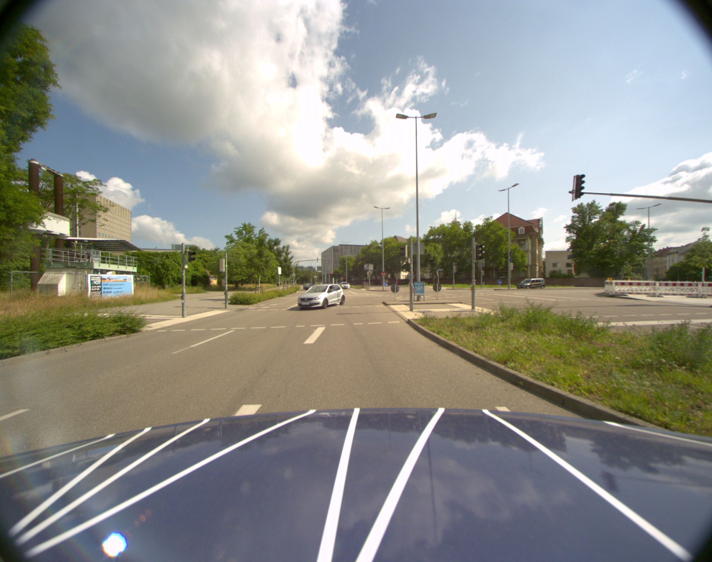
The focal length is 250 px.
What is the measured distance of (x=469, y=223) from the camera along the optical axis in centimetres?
7206

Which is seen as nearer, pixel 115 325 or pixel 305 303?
pixel 115 325

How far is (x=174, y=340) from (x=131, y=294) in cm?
1589

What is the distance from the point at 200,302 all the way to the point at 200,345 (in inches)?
587

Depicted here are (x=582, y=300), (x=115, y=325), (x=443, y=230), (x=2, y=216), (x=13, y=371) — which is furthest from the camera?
(x=443, y=230)

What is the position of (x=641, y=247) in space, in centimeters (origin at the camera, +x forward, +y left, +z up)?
(5600, -6370, 801)

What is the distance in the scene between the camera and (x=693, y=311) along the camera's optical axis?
1038 cm

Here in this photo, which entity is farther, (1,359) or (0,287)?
(0,287)

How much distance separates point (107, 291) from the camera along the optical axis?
1685 centimetres

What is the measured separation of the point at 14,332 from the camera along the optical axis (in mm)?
5827

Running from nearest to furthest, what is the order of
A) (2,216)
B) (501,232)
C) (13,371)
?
(13,371)
(2,216)
(501,232)

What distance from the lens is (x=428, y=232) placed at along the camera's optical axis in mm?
77667

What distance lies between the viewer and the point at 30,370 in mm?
5306

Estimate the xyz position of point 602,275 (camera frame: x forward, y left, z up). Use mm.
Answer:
(59595, -58417, 2026)

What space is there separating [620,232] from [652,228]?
16.2 m

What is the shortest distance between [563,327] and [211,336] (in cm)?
1004

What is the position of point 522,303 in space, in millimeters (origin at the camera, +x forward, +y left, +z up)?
(15147, -9977, -1171)

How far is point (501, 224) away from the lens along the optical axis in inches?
2620

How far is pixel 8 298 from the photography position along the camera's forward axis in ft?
49.6

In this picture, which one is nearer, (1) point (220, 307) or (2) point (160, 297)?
(1) point (220, 307)

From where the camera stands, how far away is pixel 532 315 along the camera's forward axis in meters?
6.95

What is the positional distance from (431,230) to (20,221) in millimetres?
75515

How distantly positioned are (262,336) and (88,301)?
44.2 ft
